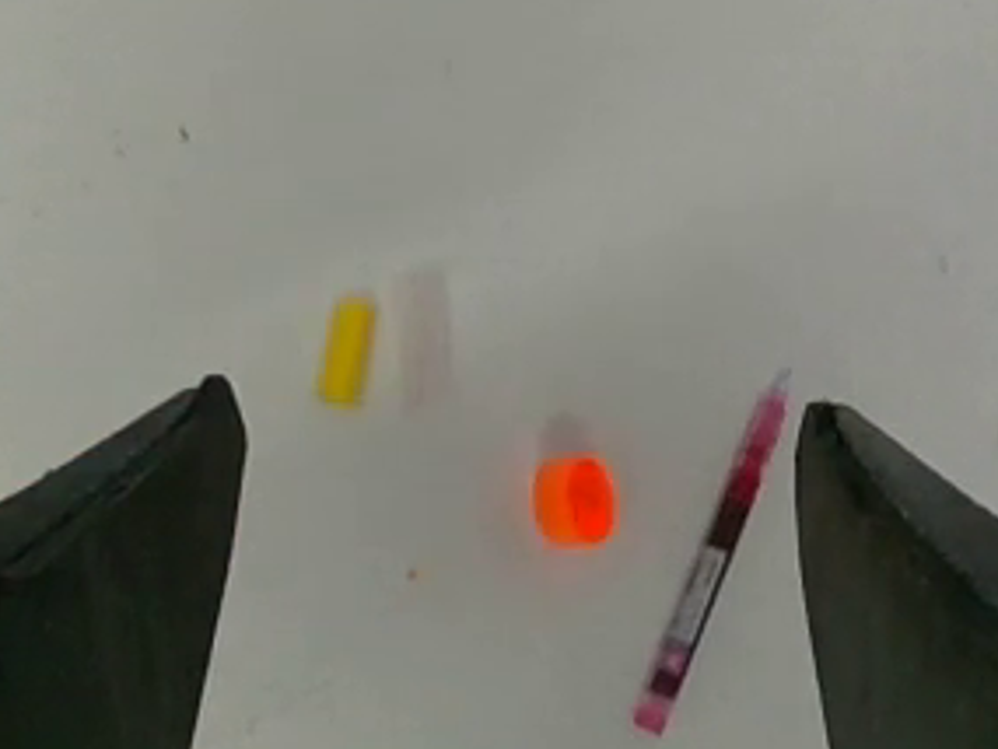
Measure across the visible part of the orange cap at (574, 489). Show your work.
Actual span: about 2.5 cm
Edge pixels: (574, 456), (574, 544)
Span in the image = 544 - 456 = 88 px
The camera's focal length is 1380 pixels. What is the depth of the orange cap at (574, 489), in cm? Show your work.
Distance = focal length * actual span / span in the image = 1380 * 2.5 / 88 = 39.2 cm
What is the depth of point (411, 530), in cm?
41.0
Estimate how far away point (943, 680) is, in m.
0.093
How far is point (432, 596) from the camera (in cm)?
40.8
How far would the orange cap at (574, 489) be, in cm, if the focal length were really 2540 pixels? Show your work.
Distance = focal length * actual span / span in the image = 2540 * 2.5 / 88 = 72.2 cm
